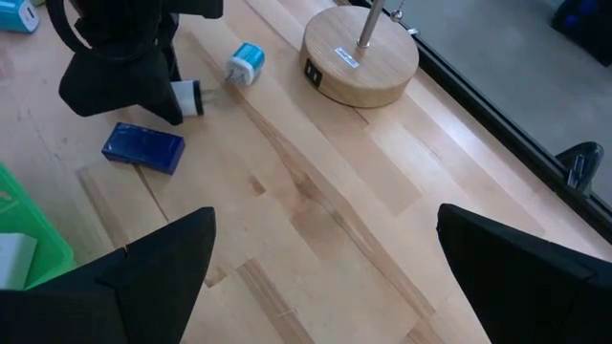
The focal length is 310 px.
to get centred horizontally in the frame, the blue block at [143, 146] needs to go right.
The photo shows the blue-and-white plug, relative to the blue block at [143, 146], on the right.
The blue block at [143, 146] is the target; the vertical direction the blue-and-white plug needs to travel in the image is down.
